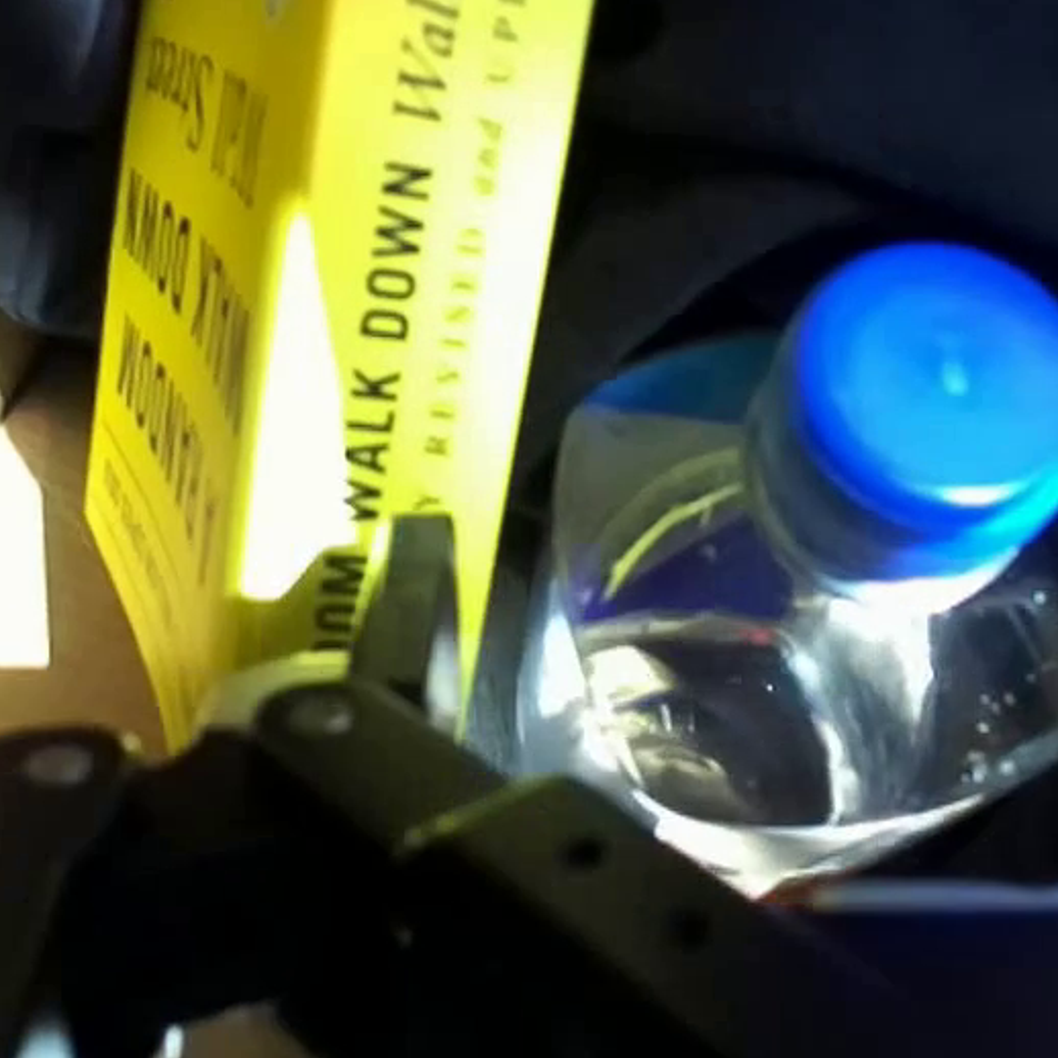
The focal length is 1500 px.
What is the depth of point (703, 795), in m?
0.183
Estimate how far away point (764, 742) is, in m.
0.180
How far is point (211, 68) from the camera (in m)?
0.217
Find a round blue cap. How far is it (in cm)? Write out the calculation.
Location: (942, 405)
Edge pixels: (841, 270), (1049, 522)
Apparent span = sqrt((1049 - 841)^2 + (522 - 270)^2) = 327 px
Real span: about 3.2 cm
Depth = focal length * real span / apparent span = 1500 * 3.2 / 327 = 14.7 cm
